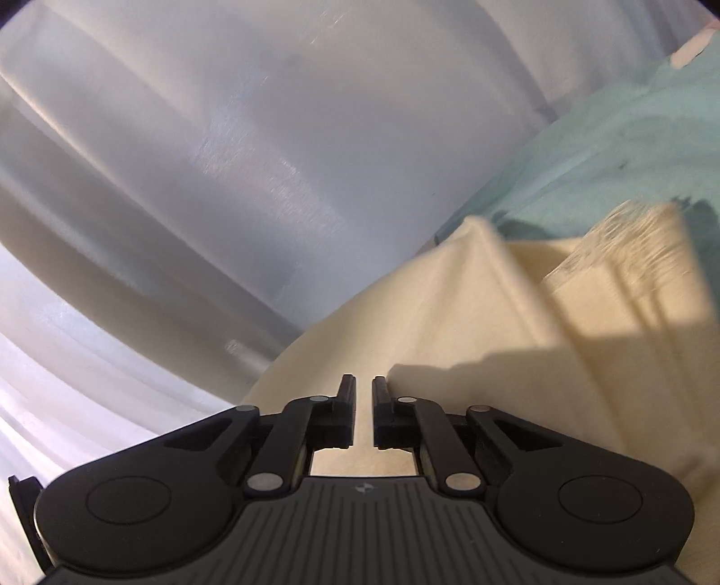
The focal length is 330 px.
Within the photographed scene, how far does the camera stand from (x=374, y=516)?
1.91 inches

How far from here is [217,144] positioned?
257 millimetres

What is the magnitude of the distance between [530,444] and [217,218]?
31.7 cm

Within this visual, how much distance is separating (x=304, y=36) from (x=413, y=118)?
117mm

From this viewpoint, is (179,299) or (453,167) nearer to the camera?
(453,167)

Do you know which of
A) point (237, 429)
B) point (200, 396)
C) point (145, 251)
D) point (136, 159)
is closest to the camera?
point (237, 429)

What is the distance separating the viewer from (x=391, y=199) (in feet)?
1.003

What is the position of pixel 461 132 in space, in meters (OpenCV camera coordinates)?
(0.093, -0.153, 0.264)

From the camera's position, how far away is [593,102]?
0.172 m

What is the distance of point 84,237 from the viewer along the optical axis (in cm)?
27.7

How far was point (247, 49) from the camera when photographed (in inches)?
8.14

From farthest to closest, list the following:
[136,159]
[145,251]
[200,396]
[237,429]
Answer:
[200,396], [145,251], [136,159], [237,429]

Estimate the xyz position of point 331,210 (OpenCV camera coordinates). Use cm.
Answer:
(-2.2, -8.9, 31.1)

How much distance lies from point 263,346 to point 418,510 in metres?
0.385

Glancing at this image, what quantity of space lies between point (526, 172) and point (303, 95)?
184 mm

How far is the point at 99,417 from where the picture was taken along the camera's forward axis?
42.8 centimetres

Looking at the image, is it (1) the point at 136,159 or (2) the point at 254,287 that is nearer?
(1) the point at 136,159

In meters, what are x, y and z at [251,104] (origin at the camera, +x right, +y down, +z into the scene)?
(-0.086, -0.167, 0.239)

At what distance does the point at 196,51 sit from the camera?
199 millimetres

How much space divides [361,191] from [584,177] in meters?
0.201

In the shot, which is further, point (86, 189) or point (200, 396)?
point (200, 396)

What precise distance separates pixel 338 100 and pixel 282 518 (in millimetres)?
283

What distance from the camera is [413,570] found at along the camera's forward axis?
0.120 ft
